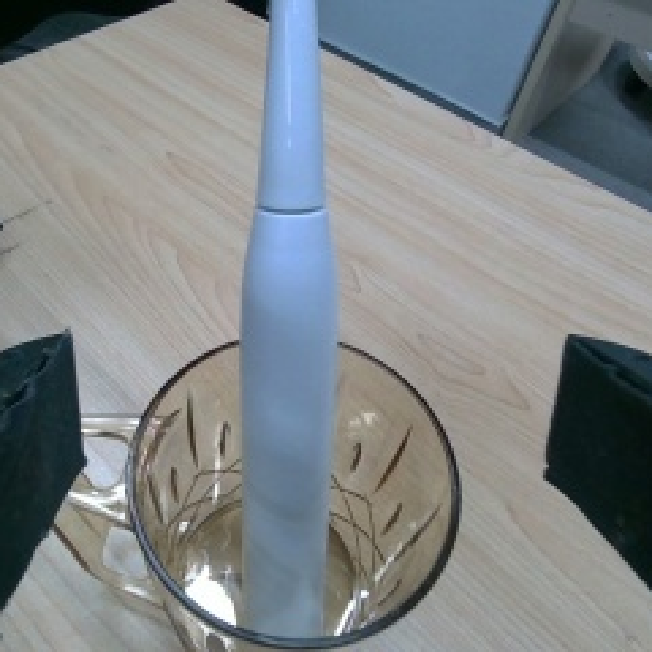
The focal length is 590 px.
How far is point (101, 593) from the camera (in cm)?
20.9
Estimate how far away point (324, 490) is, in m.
0.156
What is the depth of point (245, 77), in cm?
43.3
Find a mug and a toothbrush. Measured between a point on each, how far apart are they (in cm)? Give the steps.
Mug: pixel (403, 471), depth ~ 16.5 cm
Toothbrush: pixel (283, 338), depth ~ 13.4 cm
Gap across the image ~ 5.1 cm
Depth gap = 16.5 - 13.4 = 3.1 cm
Distance = sqrt(gap across the image**2 + depth gap**2) = sqrt(5.1**2 + 3.1**2) = 6.0 cm
